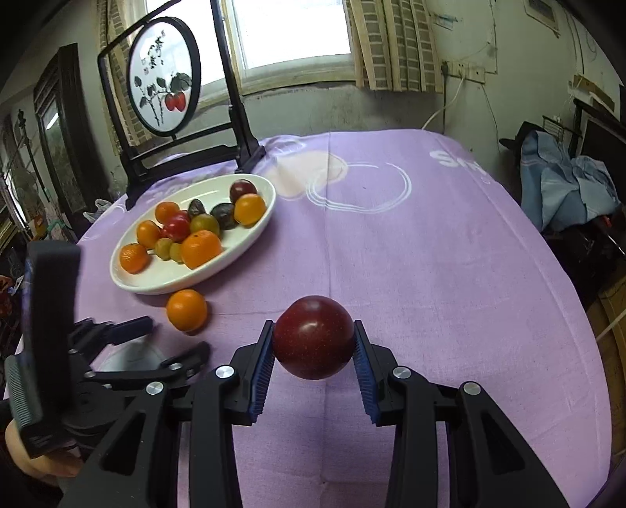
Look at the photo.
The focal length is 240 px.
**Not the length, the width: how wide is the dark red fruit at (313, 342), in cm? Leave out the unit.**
3.6

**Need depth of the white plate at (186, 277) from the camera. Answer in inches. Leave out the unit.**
7.8

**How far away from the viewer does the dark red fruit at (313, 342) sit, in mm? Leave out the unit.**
94

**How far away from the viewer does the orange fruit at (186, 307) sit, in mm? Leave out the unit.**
184

